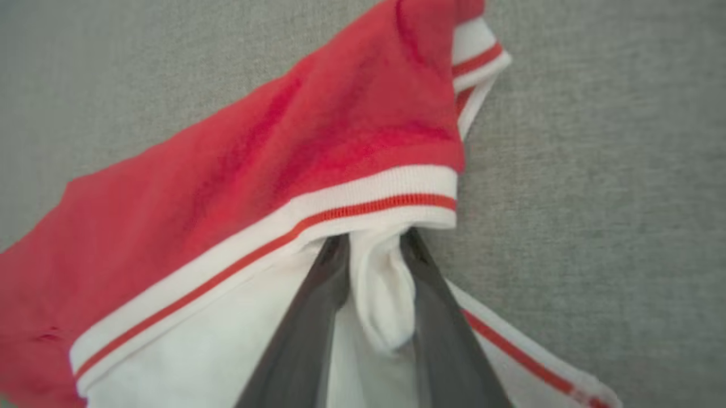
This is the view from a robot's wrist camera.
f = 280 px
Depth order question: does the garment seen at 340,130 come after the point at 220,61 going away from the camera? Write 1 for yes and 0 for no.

0

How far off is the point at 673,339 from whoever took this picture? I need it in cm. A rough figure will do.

7 centimetres

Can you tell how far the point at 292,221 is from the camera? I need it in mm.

97 millimetres

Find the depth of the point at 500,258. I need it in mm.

84 millimetres

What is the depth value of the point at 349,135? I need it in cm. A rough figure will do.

9 centimetres

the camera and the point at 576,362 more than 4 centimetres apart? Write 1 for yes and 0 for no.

1

